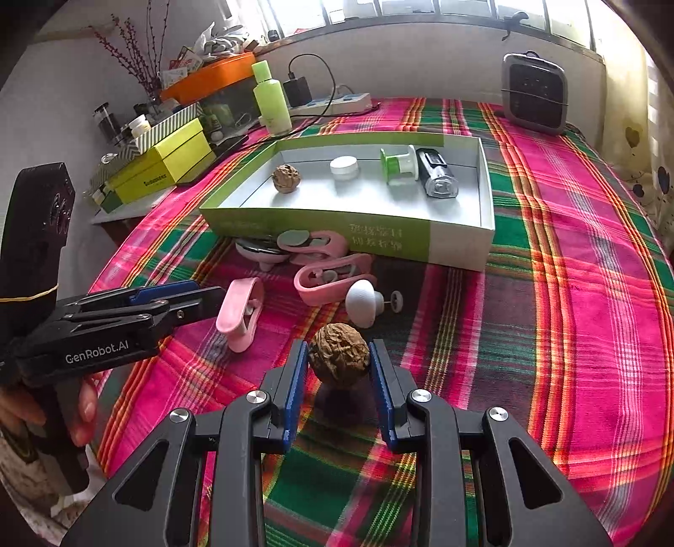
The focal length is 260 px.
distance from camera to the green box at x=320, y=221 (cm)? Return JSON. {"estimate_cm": 17}
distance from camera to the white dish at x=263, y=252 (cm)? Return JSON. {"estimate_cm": 16}
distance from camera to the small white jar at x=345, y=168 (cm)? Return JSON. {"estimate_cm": 23}
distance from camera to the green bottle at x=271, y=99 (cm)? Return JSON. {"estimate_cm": 36}
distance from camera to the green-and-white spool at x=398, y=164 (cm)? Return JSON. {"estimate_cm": 21}
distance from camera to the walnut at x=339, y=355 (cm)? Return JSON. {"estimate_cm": 11}
